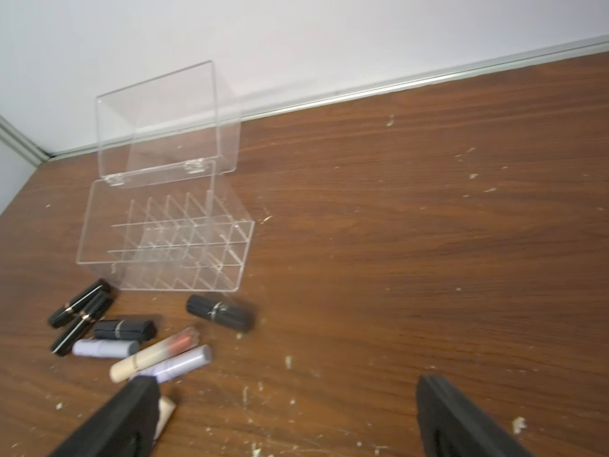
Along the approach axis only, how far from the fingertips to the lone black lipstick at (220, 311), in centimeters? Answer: 17.5 centimeters
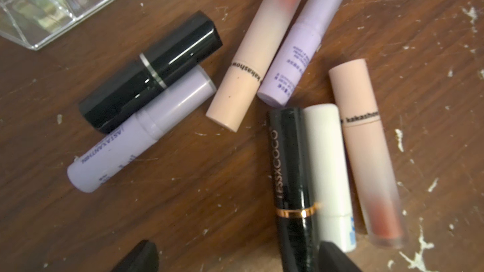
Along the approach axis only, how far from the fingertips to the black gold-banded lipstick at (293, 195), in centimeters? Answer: 2.1 centimeters
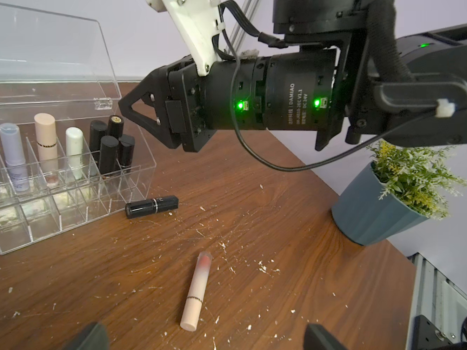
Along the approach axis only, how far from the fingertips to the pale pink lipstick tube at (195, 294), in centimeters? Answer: 13.4 centimeters
